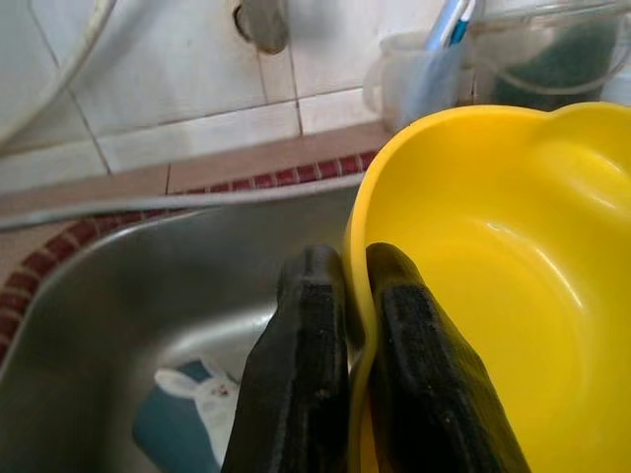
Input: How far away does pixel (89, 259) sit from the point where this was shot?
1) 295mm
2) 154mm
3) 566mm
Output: 1)
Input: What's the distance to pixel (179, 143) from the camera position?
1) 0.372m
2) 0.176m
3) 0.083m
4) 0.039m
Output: 1)
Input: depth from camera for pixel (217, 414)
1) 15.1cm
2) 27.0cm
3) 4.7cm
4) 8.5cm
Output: 2)
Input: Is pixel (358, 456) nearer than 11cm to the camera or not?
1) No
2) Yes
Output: 2)
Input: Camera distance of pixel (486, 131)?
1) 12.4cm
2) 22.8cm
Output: 1)
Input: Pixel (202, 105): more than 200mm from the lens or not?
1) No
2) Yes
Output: 2)
